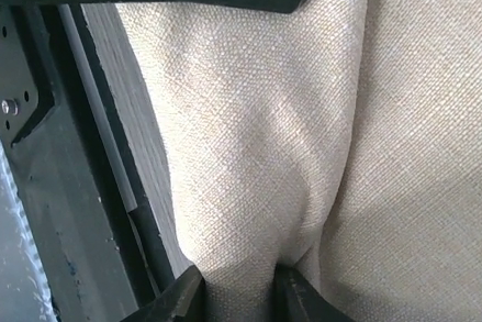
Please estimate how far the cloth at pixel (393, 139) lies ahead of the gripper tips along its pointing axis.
1.3 cm
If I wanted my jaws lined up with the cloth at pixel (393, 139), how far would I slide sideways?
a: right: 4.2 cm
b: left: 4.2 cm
a
